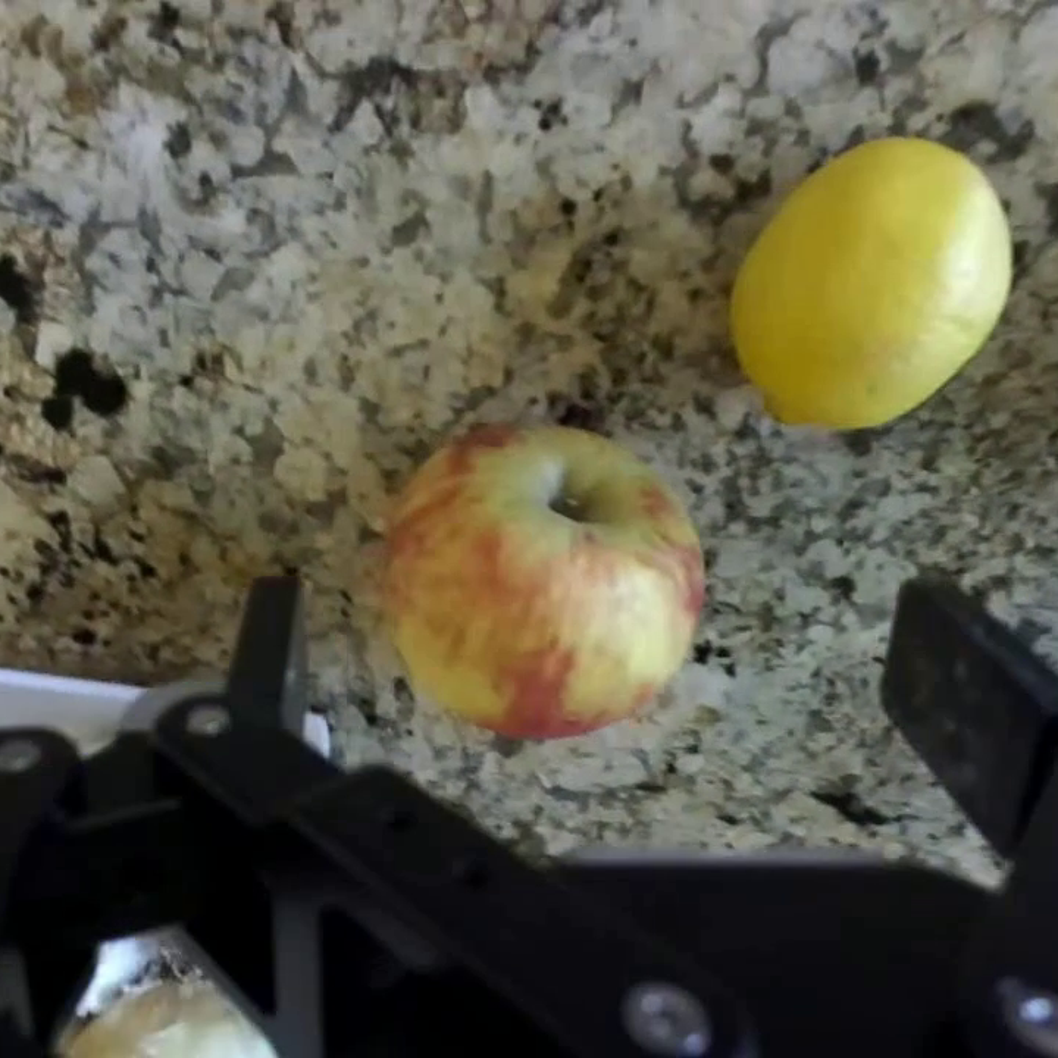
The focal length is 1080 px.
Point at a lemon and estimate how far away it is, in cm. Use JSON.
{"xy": [872, 281], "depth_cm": 24.0}
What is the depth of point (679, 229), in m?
0.289
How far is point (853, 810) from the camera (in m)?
0.358
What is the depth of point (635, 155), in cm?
28.3
